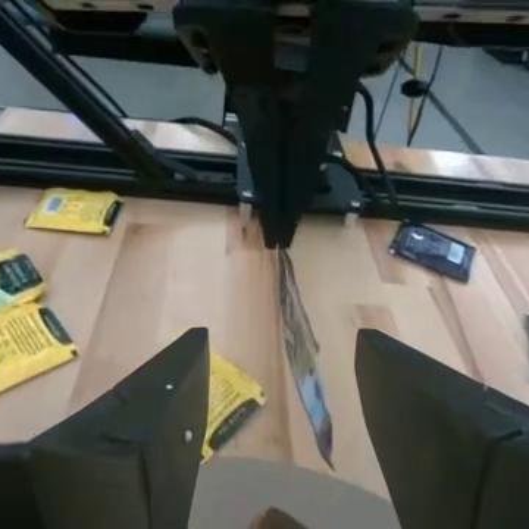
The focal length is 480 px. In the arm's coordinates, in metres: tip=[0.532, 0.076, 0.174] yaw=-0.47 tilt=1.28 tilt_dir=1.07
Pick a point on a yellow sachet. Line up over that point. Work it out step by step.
Yellow sachet: pixel (9, 344)
Going straight down, the gripper lands: below the image
Offset right in the image ≈ -0.149 m
Offset up in the image ≈ 0.144 m
Image right, in the arm's axes = (cos(yaw), sin(yaw)) = (cos(-0.47), sin(-0.47)) = (0.892, -0.453)
Image up, in the arm's axes = (-sin(yaw), cos(yaw)) = (0.453, 0.892)
Move = offset right × image right + offset up × image up = -0.149 × (0.892, -0.453) + 0.144 × (0.453, 0.892) = (-0.068, 0.196) m
New position = tip + move = (0.532, 0.076) + (-0.068, 0.196) = (0.464, 0.272) m
Length of the move = √((-0.068)² + 0.196²) = 0.207 m
Lined up already (within 0.02 m)? 0.207 ≥ 0.02, so no
